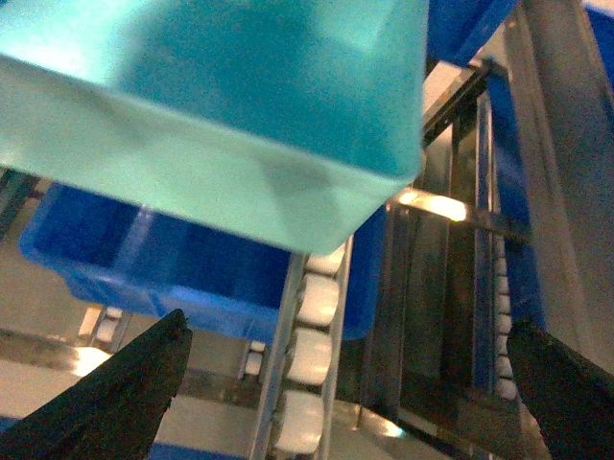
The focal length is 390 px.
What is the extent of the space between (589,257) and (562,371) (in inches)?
10.64

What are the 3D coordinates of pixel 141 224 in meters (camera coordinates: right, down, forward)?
(-0.286, -0.020, 0.636)

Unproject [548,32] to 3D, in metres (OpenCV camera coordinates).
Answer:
(0.274, -0.239, 0.445)

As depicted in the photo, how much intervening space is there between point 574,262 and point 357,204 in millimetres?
231

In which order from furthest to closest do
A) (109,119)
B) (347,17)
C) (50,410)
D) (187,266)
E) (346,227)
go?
(187,266) > (347,17) > (346,227) > (109,119) > (50,410)

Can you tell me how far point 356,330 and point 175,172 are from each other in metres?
0.368

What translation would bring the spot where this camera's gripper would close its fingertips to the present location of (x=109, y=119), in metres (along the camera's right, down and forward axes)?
(-0.085, -0.067, 0.041)

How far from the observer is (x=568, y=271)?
29.7 centimetres

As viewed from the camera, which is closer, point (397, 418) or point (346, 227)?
point (346, 227)

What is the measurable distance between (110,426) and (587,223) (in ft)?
1.167

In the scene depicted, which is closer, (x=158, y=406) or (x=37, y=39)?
(x=158, y=406)

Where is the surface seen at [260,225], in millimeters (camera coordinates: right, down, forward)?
(-29, -6, 210)

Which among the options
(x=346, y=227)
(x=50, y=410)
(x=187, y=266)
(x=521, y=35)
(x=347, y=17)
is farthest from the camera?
(x=187, y=266)

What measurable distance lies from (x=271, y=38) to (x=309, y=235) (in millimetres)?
175

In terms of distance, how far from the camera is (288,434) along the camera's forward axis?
0.202 meters

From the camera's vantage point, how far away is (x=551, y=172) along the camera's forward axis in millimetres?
355

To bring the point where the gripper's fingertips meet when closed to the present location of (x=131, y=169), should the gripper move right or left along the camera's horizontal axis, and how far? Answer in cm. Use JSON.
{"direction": "left", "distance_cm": 9.1}

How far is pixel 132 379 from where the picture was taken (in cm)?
7.3

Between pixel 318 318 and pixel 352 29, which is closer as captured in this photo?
pixel 318 318

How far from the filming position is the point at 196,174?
0.549ft

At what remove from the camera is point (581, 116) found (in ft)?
1.164

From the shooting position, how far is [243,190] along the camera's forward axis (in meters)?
0.172

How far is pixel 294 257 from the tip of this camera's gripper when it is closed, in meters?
0.155

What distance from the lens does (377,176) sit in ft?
0.479

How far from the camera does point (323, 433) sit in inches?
8.15

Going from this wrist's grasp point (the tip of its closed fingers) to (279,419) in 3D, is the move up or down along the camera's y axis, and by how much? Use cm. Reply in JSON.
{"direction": "down", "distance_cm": 7.6}
